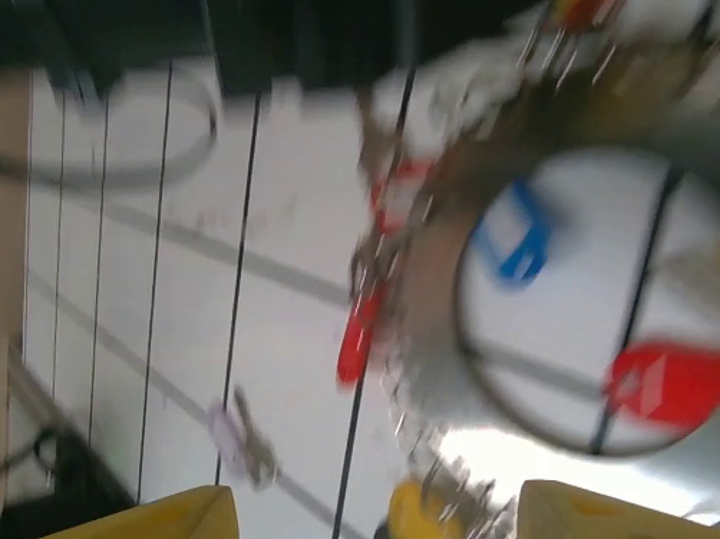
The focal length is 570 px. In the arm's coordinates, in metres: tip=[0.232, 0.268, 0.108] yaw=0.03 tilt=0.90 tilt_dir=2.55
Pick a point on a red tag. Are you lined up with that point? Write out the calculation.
Red tag: at (671, 383)
Going straight down, the gripper lands at: (622, 419)
Error right in the image ≈ 0.014 m
Error up in the image ≈ 0.012 m
Image right, in the arm's axes = (cos(yaw), sin(yaw)) = (cos(0.03), sin(0.03)) = (1.000, 0.030)
Image up, in the arm's axes = (-sin(yaw), cos(yaw)) = (-0.030, 1.000)
Move = error right × image right + error up × image up = 0.014 × (1.000, 0.030) + 0.012 × (-0.030, 1.000) = (0.014, 0.012) m
Goal = tip + move = (0.232, 0.268) + (0.014, 0.012) = (0.246, 0.280) m
Length of the move = √(0.014² + 0.012²) = 0.018 m
Lined up (within 0.02 m)? 0.018 < 0.02, so yes
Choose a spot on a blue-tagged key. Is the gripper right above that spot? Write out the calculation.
Blue-tagged key: at (512, 231)
Going straight down, the gripper lands at: (622, 419)
Error right in the image ≈ -0.032 m
Error up in the image ≈ 0.057 m
Image right, in the arm's axes = (cos(yaw), sin(yaw)) = (cos(0.03), sin(0.03)) = (1.000, 0.030)
Image up, in the arm's axes = (-sin(yaw), cos(yaw)) = (-0.030, 1.000)
Move = error right × image right + error up × image up = -0.032 × (1.000, 0.030) + 0.057 × (-0.030, 1.000) = (-0.034, 0.056) m
Goal = tip + move = (0.232, 0.268) + (-0.034, 0.056) = (0.198, 0.324) m
Length of the move = √((-0.034)² + 0.056²) = 0.066 m
Lined up (within 0.02 m)? 0.066 ≥ 0.02, so no
